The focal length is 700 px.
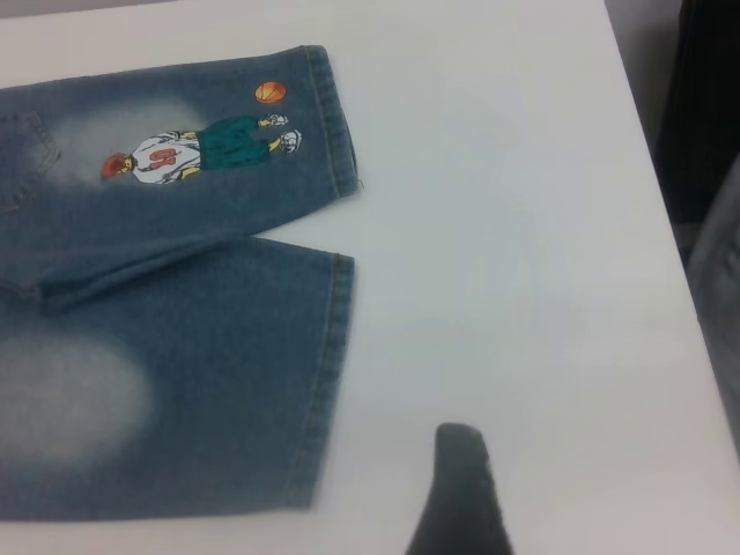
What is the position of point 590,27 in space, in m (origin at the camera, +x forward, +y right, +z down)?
(0.607, 0.194, -0.219)

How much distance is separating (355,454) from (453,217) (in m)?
0.189

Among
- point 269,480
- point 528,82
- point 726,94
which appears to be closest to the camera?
point 269,480

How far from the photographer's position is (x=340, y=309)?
0.482 m

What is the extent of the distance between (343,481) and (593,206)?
0.856ft

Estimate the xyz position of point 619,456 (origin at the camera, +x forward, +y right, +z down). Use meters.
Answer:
(0.407, 0.147, 0.099)

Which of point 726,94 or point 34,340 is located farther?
point 726,94

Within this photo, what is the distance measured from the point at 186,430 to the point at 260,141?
0.249m

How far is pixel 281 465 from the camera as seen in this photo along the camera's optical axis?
427 mm

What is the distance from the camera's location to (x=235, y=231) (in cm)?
53.1

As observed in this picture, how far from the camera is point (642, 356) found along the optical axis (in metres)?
0.438

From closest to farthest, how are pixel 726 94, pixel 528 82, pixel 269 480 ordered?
1. pixel 269 480
2. pixel 528 82
3. pixel 726 94

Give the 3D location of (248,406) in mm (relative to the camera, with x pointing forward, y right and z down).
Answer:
(451, -74, 79)

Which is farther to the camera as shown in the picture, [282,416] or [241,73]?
[241,73]

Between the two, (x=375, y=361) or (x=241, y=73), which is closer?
(x=375, y=361)

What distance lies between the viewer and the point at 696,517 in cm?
38.4

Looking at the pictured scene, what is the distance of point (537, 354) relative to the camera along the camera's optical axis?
447mm

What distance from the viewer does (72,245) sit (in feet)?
1.767

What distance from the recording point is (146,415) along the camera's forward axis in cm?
45.7

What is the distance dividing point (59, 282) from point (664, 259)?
1.388 feet

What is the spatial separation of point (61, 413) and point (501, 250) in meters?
0.315

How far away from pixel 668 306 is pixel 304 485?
256 millimetres

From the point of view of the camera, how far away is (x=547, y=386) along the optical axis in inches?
17.13
